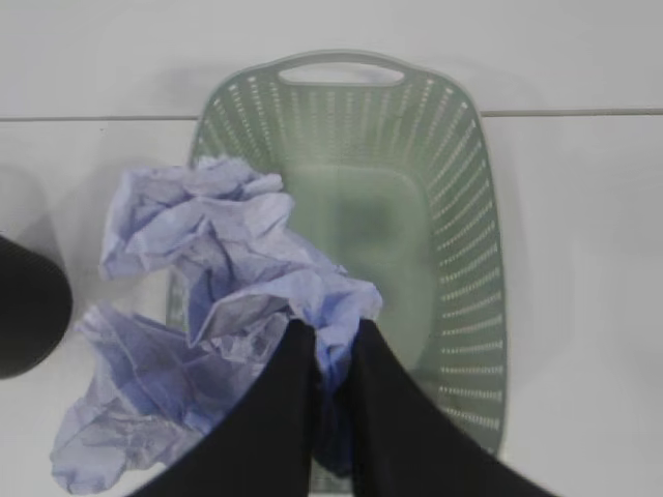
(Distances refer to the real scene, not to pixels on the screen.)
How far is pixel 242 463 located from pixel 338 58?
232 mm

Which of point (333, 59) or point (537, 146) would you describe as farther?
point (537, 146)

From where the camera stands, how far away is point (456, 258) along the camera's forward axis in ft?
0.961

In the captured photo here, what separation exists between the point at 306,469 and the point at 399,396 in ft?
0.061

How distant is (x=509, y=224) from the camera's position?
0.335 m

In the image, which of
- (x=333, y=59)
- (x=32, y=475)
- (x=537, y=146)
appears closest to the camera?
(x=333, y=59)

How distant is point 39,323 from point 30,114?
6.39 inches

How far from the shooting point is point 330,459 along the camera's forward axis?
4.10 inches

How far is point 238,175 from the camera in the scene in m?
0.126

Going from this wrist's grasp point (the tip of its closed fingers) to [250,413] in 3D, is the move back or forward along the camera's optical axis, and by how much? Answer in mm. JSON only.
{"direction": "back", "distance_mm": 42}

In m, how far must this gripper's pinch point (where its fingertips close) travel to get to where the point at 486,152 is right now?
0.167

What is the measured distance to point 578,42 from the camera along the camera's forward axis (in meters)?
0.375

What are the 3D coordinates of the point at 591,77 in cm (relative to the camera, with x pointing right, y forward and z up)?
(18.4, 36.6, 10.9)

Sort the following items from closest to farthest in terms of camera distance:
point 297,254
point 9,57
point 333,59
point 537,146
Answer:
point 297,254 < point 333,59 < point 537,146 < point 9,57

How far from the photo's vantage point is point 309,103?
0.297m

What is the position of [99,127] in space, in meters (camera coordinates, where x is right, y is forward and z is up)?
(-0.165, 0.362, 0.071)

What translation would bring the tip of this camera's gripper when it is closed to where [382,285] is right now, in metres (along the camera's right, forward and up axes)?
(0.032, 0.201, -0.010)

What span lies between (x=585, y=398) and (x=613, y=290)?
2.73 inches

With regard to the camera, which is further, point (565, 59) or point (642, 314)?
point (565, 59)

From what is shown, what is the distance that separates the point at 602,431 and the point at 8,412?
0.347 metres

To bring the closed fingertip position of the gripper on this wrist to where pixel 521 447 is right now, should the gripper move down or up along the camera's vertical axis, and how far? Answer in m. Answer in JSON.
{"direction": "down", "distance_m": 0.100}

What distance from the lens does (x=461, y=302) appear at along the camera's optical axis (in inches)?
11.12

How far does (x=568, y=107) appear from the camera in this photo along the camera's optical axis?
0.360 m

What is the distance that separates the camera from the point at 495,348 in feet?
0.765

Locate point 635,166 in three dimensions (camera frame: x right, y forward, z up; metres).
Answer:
(0.203, 0.345, 0.042)

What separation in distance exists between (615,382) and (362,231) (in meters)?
0.176

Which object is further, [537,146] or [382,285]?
[537,146]
